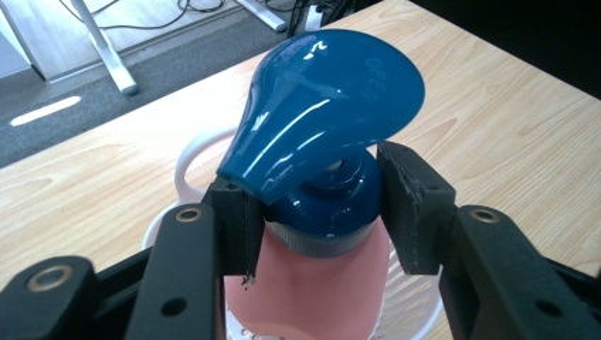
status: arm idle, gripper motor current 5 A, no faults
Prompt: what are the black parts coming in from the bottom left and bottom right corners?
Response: They are the two sides of the gripper.

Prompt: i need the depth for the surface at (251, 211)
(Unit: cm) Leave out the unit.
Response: 8.4

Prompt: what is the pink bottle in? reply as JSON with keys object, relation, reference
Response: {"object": "pink bottle", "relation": "in", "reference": "white basket"}

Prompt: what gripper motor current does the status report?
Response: The gripper motor current is 5 A.

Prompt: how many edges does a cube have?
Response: 12 edges

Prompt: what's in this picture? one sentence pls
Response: A black gripper is closed around the glossy blue top of a pink bottle, which is in a white basket on a light wood table.

